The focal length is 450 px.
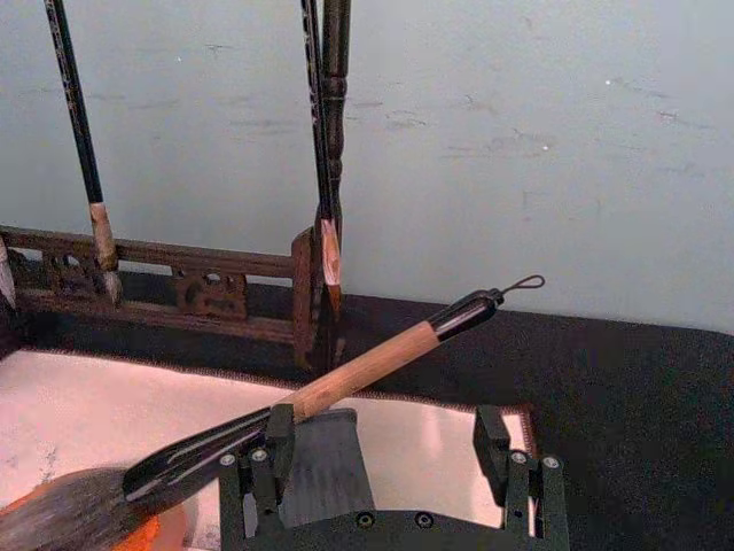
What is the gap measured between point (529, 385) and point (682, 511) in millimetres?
113

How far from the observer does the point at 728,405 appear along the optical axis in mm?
323

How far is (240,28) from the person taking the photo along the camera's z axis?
367 mm

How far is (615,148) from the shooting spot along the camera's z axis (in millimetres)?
365

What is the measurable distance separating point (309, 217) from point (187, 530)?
0.912 feet

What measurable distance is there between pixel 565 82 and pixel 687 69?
85mm

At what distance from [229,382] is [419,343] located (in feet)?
0.584

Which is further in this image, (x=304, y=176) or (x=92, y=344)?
(x=304, y=176)

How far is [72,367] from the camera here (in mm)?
332

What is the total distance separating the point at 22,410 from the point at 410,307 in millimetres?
308

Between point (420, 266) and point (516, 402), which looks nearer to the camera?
point (516, 402)

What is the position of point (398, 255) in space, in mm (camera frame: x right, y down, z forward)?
(33, -20, 435)

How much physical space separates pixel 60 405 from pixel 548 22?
1.451 ft

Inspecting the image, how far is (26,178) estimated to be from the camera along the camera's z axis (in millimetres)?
459

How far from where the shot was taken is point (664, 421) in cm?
30.7

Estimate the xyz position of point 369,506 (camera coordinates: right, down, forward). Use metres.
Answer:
(0.002, 0.101, 0.197)

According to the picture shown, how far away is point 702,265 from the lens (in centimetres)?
39.6

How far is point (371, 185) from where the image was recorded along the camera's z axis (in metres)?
0.409

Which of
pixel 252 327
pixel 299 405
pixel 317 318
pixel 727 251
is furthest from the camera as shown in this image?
pixel 727 251

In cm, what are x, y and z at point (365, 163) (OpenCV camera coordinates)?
(0.1, -10.0, 40.1)

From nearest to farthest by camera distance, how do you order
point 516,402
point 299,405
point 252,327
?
point 299,405
point 252,327
point 516,402

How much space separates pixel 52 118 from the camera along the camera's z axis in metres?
0.426

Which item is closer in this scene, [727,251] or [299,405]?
[299,405]
